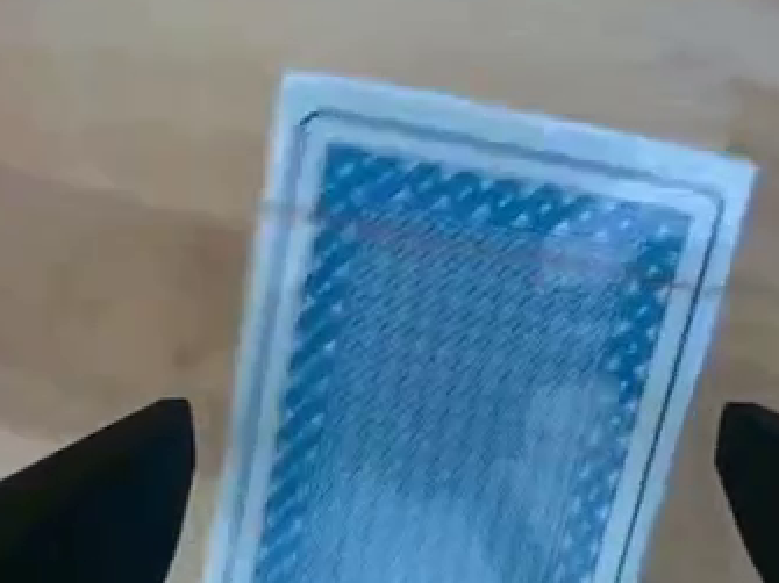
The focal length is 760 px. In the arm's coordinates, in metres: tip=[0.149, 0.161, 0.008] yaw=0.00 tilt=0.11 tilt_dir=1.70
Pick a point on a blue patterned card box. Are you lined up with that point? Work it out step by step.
Blue patterned card box: pixel (477, 389)
Where the gripper would land: (459, 396)
Offset right in the picture ≈ 0.003 m
Offset up in the picture ≈ 0.001 m
Picture right, in the arm's axes = (cos(yaw), sin(yaw)) = (cos(0.00), sin(0.00)) = (1.000, 0.000)
Picture up, in the arm's axes = (-sin(yaw), cos(yaw)) = (0.000, 1.000)
Move = offset right × picture right + offset up × picture up = 0.003 × (1.000, 0.000) + 0.001 × (0.000, 1.000) = (0.003, 0.001) m
Target = tip + move = (0.149, 0.161) + (0.003, 0.001) = (0.152, 0.162) m
Length of the move = √(0.003² + 0.001²) = 0.003 m
Lined up (within 0.02 m)? 0.003 < 0.02, so yes
